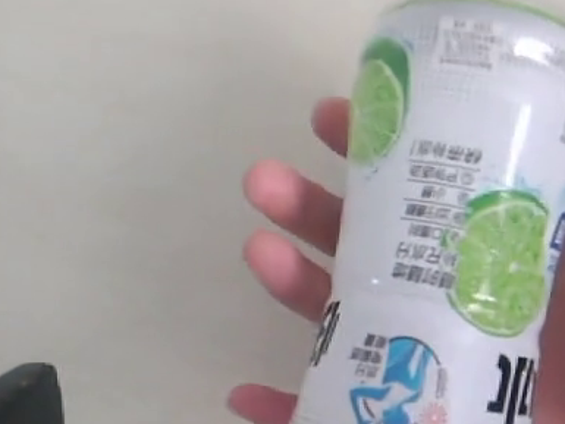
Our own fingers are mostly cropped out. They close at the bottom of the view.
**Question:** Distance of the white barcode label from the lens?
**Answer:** Approx. 15.0 centimetres

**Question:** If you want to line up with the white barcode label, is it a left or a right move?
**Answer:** Right

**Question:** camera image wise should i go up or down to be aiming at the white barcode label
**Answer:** Up

